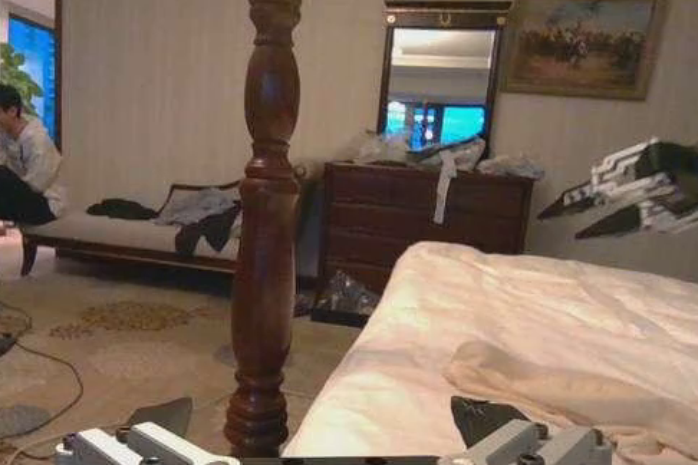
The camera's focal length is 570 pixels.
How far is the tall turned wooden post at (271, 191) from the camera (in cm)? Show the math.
Physical span ~ 8.5 cm
Opposite edges: (240, 190), (298, 192)
Span in the image = sqrt((298 - 240)**2 + (192 - 190)**2) = 58 px
Distance from the camera = focal length * physical span / span in the image = 570 * 8.5 / 58 = 83.5 cm
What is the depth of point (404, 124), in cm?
366.6
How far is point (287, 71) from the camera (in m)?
0.791
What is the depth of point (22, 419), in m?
1.789
